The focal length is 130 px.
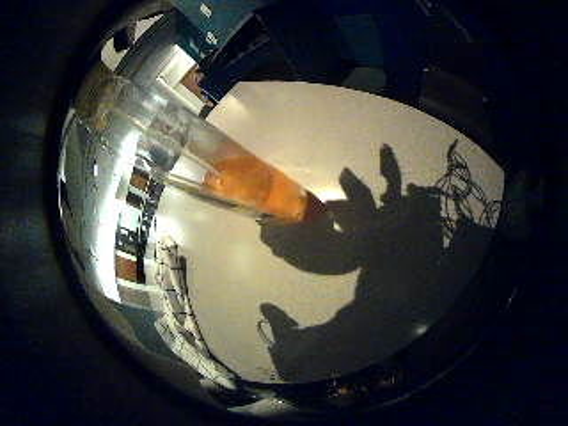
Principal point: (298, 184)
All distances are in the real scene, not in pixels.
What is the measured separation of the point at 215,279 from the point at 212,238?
61 mm

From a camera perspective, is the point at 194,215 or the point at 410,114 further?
the point at 194,215

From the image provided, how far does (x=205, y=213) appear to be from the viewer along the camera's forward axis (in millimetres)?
201

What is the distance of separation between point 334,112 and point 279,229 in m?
0.149

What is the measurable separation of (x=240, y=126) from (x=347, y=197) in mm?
261

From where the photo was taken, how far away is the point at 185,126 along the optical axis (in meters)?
0.035

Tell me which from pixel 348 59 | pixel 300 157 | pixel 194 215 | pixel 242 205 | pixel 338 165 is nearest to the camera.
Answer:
pixel 242 205

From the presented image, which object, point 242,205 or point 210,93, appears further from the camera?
point 210,93

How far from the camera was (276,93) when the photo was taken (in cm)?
25.5

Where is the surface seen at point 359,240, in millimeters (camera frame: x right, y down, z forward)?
(43, 48, 93)

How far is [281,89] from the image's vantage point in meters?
0.251

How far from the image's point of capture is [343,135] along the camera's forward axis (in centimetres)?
13.6

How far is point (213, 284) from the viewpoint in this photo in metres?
0.134

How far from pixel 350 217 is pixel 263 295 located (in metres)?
0.116

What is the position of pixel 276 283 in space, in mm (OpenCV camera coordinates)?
(-26, 99, 106)

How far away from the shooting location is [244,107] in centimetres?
30.8

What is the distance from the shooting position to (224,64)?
120.3 cm

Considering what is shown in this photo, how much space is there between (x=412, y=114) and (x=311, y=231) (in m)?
0.156

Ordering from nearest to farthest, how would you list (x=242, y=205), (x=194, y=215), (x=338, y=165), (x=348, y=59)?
(x=242, y=205) < (x=338, y=165) < (x=194, y=215) < (x=348, y=59)

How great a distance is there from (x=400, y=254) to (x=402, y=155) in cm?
8.1

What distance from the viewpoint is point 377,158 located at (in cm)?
11.1

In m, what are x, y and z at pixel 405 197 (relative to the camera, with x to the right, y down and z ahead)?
(0.079, 0.015, 0.089)

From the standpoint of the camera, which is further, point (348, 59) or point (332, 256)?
point (348, 59)
